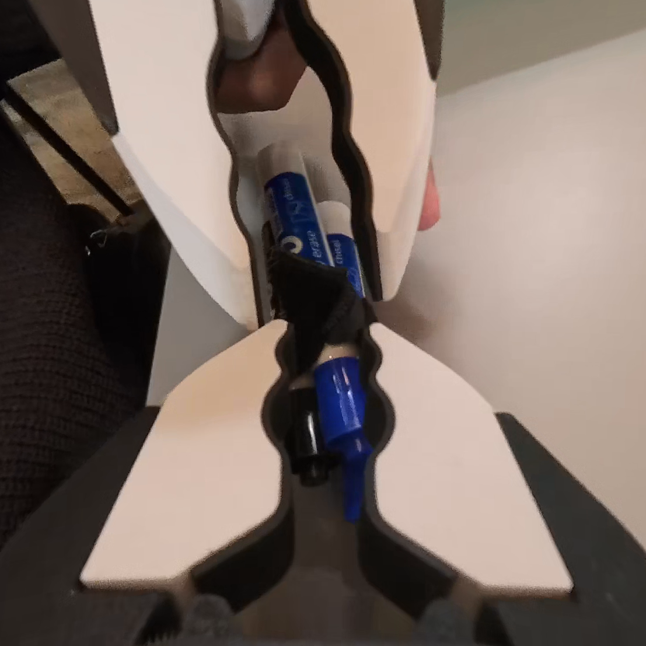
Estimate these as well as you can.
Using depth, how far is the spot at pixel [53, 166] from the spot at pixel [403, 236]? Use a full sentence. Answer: The straight-line distance between the spot at pixel [53, 166] and the spot at pixel [403, 236] is 1.754 m.
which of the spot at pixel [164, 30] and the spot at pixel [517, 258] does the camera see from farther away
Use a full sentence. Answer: Checking the spot at pixel [164, 30] against the spot at pixel [517, 258], the farther from the camera turns out to be the spot at pixel [517, 258].
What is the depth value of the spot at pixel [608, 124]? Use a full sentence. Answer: The spot at pixel [608, 124] is at a depth of 0.197 m.
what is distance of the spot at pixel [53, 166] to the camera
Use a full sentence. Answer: Along the camera's viewing axis, the spot at pixel [53, 166] is 1.567 m out.
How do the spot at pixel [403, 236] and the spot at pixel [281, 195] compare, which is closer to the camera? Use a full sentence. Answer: The nearer to the camera, of the spot at pixel [403, 236] and the spot at pixel [281, 195], is the spot at pixel [403, 236].
